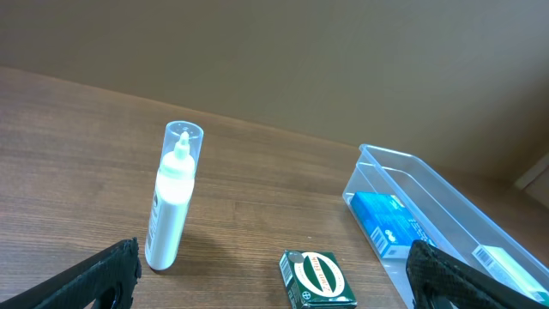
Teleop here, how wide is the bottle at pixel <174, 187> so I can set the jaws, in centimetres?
2.8 centimetres

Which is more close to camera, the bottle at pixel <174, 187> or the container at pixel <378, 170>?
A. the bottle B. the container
A.

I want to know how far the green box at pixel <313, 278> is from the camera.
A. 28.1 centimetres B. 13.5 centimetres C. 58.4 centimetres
A.

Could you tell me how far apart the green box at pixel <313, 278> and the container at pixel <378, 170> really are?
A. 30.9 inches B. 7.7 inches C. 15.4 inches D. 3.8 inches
B.

